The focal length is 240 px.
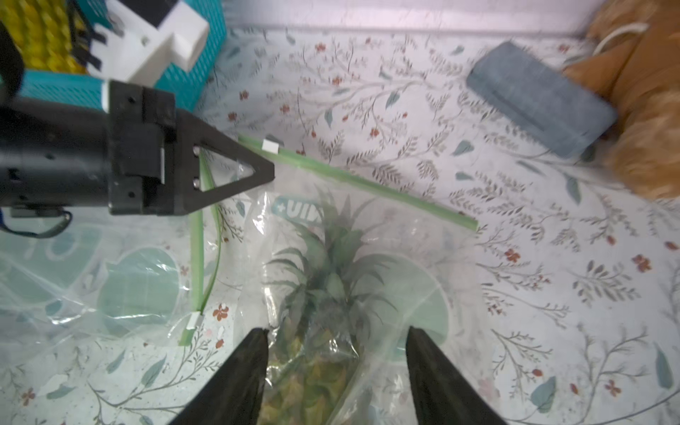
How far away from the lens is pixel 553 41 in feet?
1.22

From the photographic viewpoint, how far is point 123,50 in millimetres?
164

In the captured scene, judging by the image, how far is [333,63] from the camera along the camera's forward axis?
386 millimetres

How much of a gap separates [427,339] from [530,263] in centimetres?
24.9

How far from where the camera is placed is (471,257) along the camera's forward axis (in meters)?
0.27

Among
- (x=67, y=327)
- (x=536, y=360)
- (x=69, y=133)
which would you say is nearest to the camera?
(x=69, y=133)

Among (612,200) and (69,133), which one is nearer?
(69,133)

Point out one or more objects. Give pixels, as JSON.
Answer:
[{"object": "white slider", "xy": [270, 147]}, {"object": "pineapple", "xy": [312, 368]}]

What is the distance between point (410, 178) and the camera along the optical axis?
306 mm

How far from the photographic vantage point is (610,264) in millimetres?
252

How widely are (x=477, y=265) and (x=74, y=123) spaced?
1.110 ft

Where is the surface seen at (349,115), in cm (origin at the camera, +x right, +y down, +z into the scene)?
(1.8, -12.6, 34.8)

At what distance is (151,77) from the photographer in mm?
178

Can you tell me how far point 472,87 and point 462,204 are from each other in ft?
0.56

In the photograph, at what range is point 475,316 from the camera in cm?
24.6

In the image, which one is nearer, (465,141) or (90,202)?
(90,202)

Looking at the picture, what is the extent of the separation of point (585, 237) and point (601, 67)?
19.8cm

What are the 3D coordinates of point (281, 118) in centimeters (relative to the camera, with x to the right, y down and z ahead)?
(-8.3, -12.6, 35.6)
